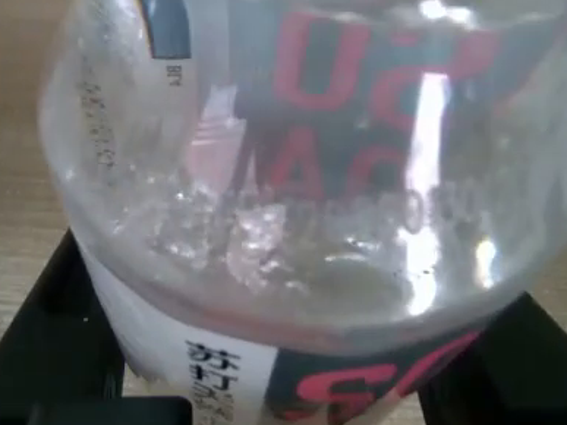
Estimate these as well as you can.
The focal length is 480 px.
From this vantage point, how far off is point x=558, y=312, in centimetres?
About 21.3 centimetres.

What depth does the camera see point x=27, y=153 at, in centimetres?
Roughly 21.7 centimetres from the viewpoint.

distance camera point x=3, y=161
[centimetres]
That's 21.3 centimetres.

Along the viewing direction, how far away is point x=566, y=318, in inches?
Roughly 8.4 inches.

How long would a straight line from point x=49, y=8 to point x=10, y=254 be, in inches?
roughly 6.6 inches

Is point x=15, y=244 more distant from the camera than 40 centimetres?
no

